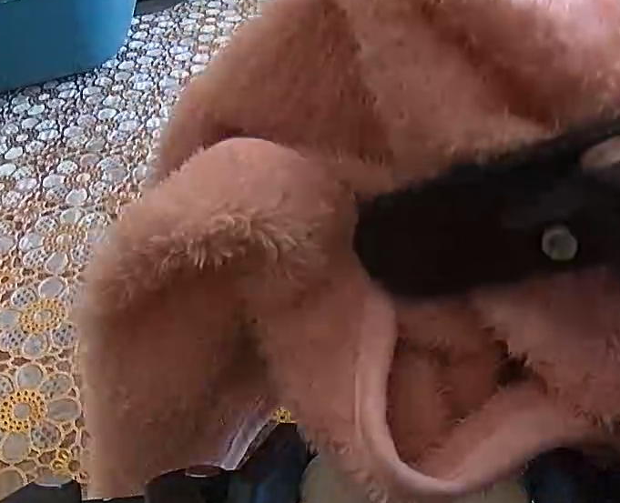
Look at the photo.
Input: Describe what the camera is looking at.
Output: A fluffy pink cloth lies bunched up on a table covered with a lace-like floral tablecloth. A dark gripper part with a round, light-coloured fastener reaches in from the right over the cloth. Part of something blue shows in the top left corner.
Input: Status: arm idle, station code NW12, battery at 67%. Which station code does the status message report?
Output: The station code is NW12.
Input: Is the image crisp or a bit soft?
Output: A bit soft and grainy.
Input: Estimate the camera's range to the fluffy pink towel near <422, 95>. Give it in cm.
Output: 9.0 centimetres
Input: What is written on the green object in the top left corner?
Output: It's blue, and no writing is visible on it.
